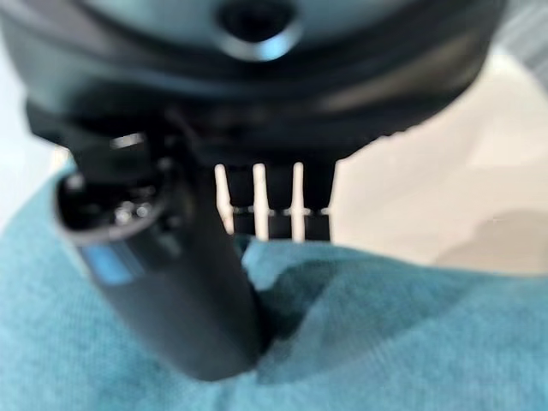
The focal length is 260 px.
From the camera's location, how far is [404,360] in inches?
3.59

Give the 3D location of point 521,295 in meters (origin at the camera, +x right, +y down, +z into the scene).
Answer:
(0.089, 0.030, 0.092)

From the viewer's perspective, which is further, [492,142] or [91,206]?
[492,142]

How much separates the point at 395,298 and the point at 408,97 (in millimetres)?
74

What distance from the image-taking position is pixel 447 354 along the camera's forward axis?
89mm

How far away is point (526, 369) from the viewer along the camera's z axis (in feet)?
0.261

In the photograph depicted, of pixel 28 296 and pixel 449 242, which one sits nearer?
pixel 28 296

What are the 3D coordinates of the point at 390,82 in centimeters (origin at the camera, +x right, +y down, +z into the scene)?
(2.3, -2.6, 5.2)

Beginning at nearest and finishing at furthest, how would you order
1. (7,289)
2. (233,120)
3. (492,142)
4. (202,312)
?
(233,120) < (202,312) < (7,289) < (492,142)

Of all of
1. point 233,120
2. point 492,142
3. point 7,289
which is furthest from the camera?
point 492,142

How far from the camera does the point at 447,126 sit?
289 millimetres

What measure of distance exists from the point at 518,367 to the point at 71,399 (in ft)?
0.486

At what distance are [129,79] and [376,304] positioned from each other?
0.103 m

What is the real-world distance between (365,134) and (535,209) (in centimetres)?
26.7

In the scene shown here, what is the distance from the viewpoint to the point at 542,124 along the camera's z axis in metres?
0.266

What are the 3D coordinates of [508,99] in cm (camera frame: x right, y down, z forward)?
(25.7, -12.4, 28.0)

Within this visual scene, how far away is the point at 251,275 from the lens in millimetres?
111

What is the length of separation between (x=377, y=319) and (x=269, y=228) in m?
0.070

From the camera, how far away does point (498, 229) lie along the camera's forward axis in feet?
0.798

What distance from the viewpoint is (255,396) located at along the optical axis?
0.313ft

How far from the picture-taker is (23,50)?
44 mm

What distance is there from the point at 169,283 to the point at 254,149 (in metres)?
0.041
